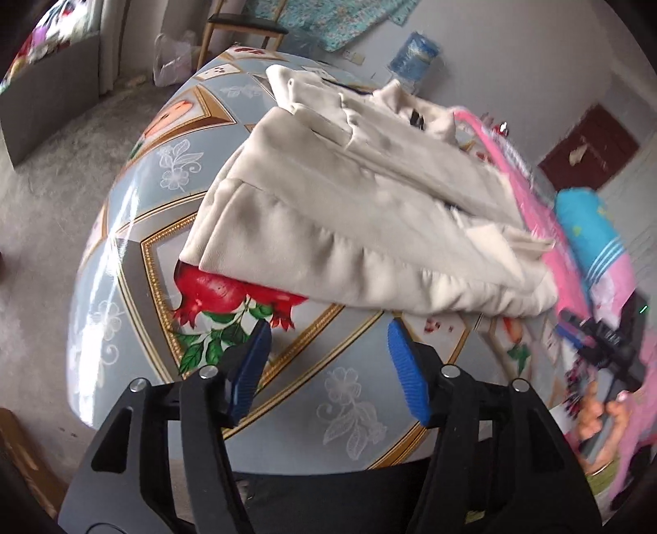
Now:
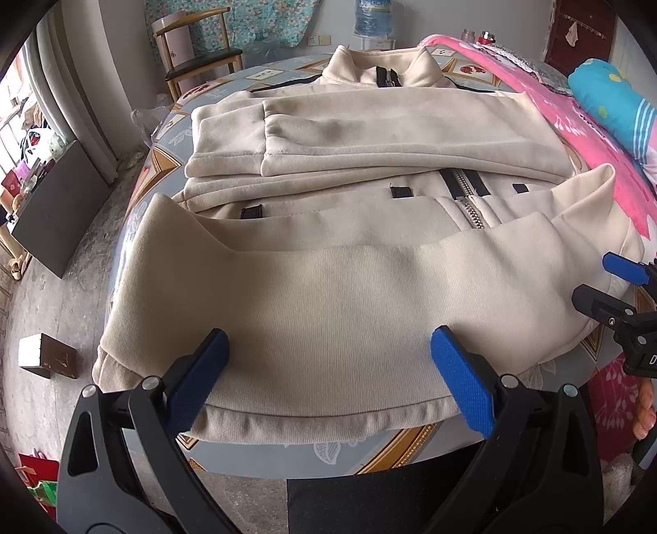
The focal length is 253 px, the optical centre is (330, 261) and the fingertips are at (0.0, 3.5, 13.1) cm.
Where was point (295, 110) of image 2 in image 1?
[361, 113]
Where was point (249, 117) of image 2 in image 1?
[330, 100]
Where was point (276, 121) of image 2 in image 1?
[355, 116]
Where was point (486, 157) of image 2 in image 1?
[474, 206]
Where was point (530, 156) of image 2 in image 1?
[499, 217]
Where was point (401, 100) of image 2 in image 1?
[426, 143]
